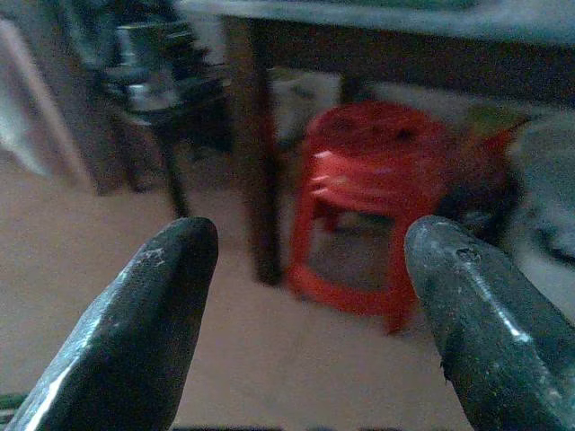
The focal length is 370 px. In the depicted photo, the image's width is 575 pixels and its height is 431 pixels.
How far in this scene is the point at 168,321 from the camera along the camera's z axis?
0.066 metres

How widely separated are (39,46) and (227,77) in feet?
2.211

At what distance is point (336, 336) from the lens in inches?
33.18

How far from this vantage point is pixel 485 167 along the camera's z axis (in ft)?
3.029

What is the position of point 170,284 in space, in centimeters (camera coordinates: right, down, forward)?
(-2.2, 1.3, 6.8)

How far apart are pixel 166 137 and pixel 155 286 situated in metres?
0.839

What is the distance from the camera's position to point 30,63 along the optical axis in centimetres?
94.9

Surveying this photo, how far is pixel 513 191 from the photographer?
0.917 m

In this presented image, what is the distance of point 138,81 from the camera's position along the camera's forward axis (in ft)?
2.768

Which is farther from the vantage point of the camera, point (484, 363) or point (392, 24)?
point (392, 24)

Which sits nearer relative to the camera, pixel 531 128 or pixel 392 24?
pixel 392 24

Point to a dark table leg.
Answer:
[256, 162]

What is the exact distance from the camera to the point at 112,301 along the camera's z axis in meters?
0.064

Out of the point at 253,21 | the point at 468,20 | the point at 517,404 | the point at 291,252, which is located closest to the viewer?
the point at 517,404

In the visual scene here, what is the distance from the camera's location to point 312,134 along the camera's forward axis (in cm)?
71.9

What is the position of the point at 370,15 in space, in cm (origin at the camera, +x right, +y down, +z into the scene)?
(9.4, -23.6, 43.0)

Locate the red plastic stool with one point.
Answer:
(377,192)

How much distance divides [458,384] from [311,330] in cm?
81.4

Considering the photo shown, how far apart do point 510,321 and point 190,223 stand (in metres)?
0.071
